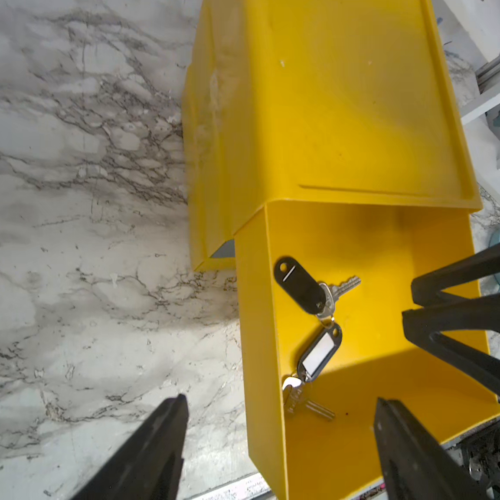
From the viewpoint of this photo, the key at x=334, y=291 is 9.0 in away.
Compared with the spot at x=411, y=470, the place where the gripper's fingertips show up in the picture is higher.
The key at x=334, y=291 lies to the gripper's right.
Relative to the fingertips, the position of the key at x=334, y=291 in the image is higher.
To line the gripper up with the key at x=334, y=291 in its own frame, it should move 1.7 in to the right and 1.8 in down.
